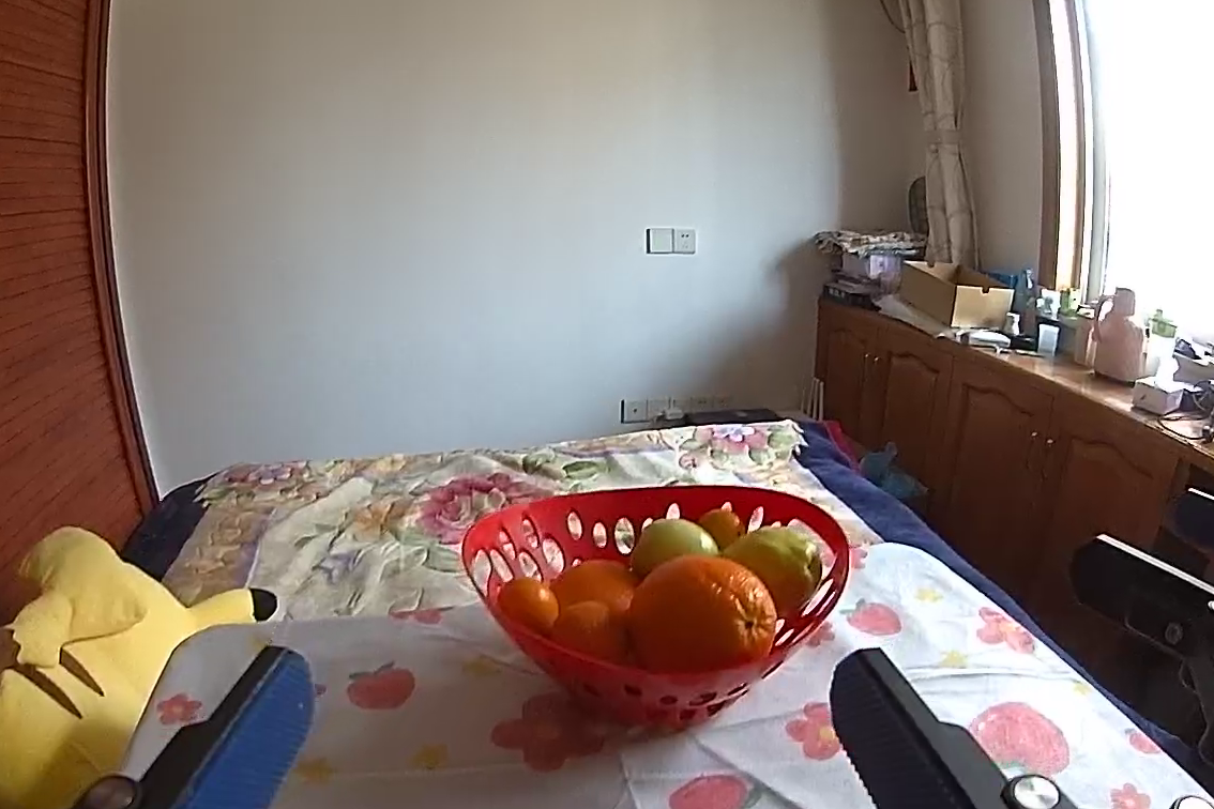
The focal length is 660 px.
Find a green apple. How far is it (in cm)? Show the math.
Pixel: (672, 534)
Edges: (631, 555), (706, 531)
Span in the image = sqrt((706 - 631)^2 + (555 - 531)^2) = 79 px
Physical span: about 5.0 cm
Depth = focal length * physical span / span in the image = 660 * 5.0 / 79 = 41.8 cm
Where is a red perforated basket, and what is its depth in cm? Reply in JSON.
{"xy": [524, 538], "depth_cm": 46.9}
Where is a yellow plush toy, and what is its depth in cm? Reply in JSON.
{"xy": [47, 703], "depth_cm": 42.4}
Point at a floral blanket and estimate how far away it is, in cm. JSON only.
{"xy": [333, 534], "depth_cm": 116.3}
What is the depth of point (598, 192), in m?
1.994
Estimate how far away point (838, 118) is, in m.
1.989
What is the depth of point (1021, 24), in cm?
130.9
